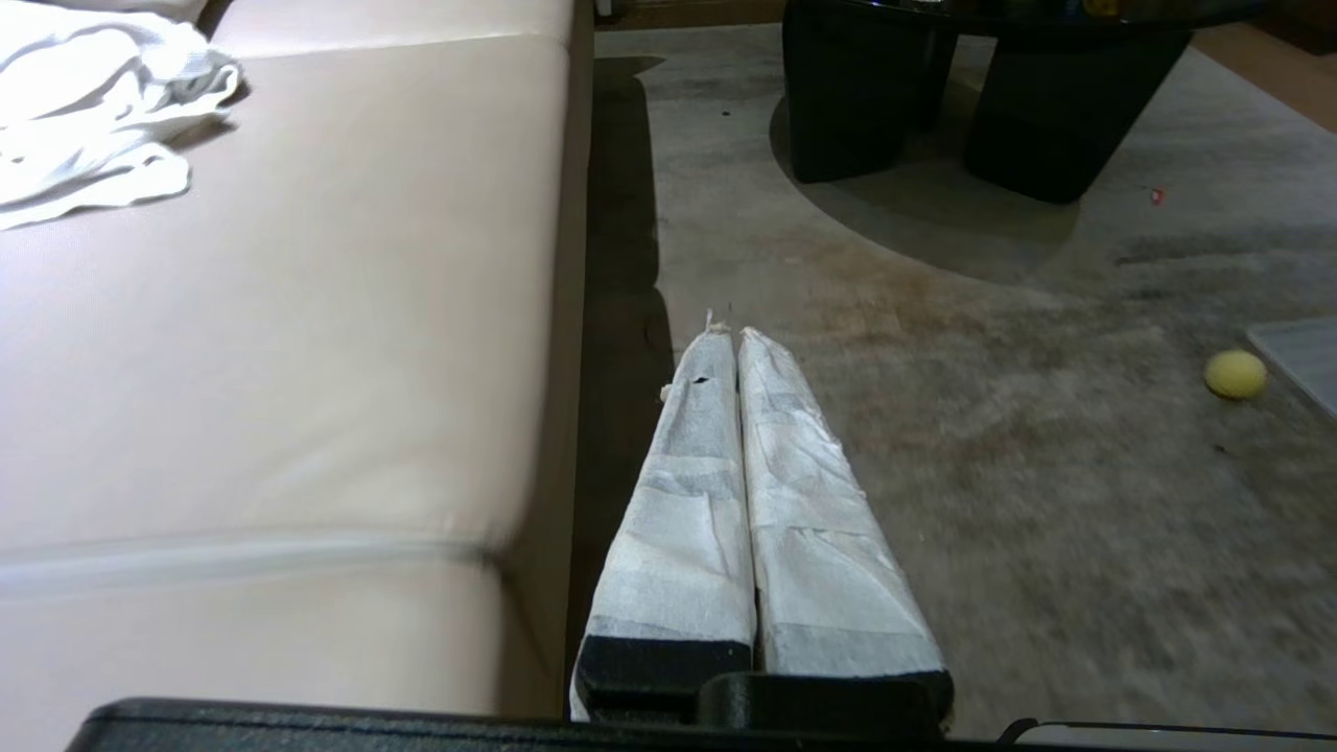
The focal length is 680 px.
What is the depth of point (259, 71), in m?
0.792
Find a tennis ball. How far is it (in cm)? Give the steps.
Pixel: (1236, 372)
Endpoints: (1236, 349), (1236, 400)
Size in the image = 400 - 349 = 51 px
Actual size: about 7.2 cm
Distance from the camera = focal length * actual size / size in the image = 680 * 7.2 / 51 = 96.0 cm
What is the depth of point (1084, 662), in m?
0.720
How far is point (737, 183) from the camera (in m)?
1.390
